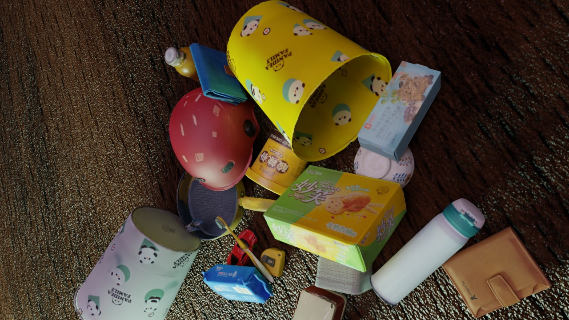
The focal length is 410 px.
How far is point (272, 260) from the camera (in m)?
0.893
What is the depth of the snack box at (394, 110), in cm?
72.7
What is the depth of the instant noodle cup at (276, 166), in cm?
85.6
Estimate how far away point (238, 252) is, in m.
0.935
